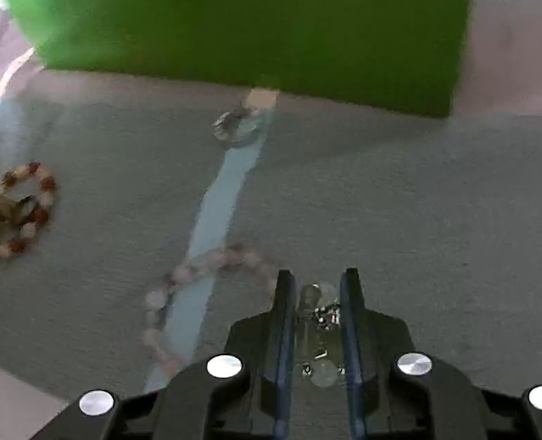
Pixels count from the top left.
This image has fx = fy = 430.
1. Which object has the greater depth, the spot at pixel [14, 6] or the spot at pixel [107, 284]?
The spot at pixel [14, 6].
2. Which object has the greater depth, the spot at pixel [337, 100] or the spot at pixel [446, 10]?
The spot at pixel [337, 100].
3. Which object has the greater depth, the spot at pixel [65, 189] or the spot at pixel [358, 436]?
The spot at pixel [65, 189].
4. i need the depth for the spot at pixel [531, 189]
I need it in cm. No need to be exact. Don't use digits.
Sixteen centimetres.
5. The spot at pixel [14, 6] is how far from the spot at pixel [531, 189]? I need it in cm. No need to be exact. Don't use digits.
Thirty-one centimetres.
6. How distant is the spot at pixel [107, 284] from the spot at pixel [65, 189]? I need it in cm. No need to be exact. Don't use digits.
Six centimetres.
